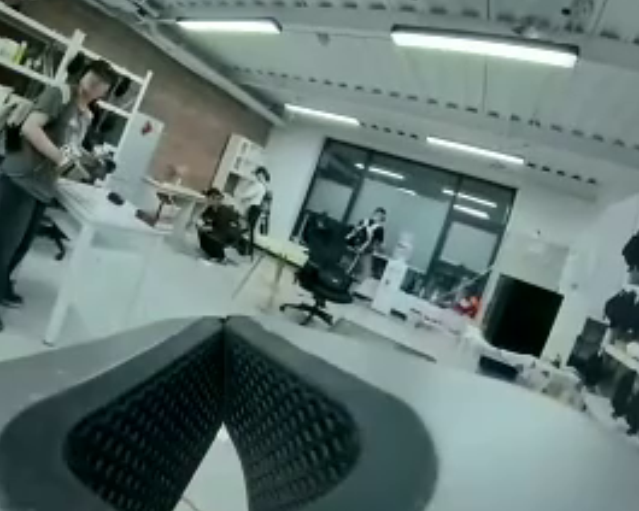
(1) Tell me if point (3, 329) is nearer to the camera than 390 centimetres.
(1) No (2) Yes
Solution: 2
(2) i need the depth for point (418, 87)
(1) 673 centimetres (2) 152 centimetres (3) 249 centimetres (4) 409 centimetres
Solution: 4
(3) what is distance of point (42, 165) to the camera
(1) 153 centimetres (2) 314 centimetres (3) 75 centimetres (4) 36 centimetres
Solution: 1
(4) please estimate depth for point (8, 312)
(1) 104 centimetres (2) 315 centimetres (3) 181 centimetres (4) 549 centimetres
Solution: 3
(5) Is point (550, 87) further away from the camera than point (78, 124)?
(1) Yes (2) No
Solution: 1
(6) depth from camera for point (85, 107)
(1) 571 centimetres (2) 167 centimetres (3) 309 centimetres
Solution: 2
